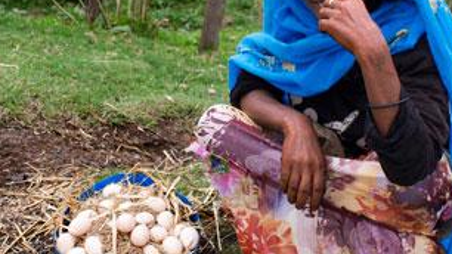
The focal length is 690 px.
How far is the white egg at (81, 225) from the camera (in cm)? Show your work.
Edge pixels: (89, 211), (69, 234)
Real span ≈ 12.3 cm
Span in pixels = √((89 − 69)² + (234 − 211)²) = 30 px
Depth = focal length × real span / span in pixels = 690 × 12.3 / 30 = 282.9 cm
